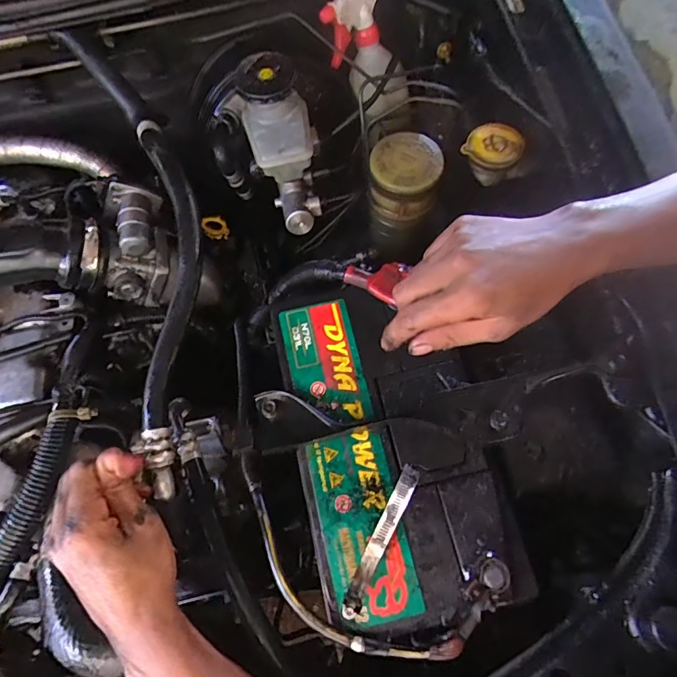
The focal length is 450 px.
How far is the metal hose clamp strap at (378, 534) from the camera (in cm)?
33.7
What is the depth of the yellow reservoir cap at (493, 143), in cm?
49.4
